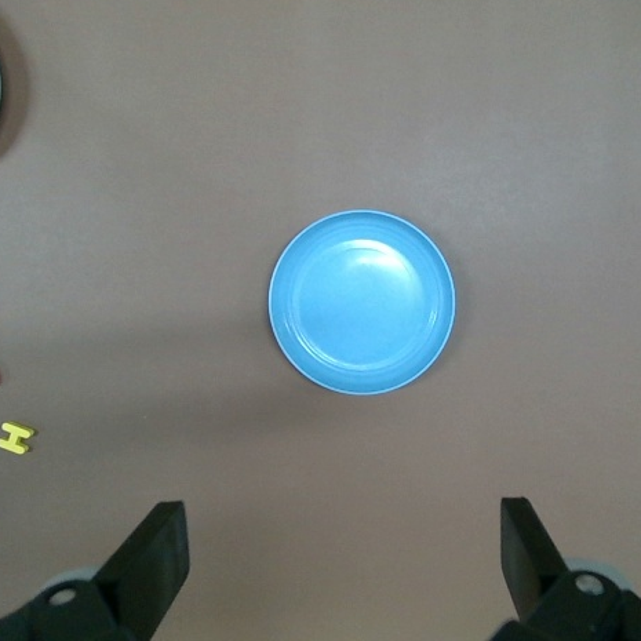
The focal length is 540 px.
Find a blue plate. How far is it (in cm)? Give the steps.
Location: (360, 302)
Opposite edges: (269, 302), (454, 302)
Apparent size = 454 - 269 = 185 px
Physical size ≈ 19.7 cm
Distance = focal length × physical size / apparent size = 540 × 19.7 / 185 = 57.5 cm
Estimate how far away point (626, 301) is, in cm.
59.5
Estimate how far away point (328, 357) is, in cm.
59.0
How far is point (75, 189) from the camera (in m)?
0.573
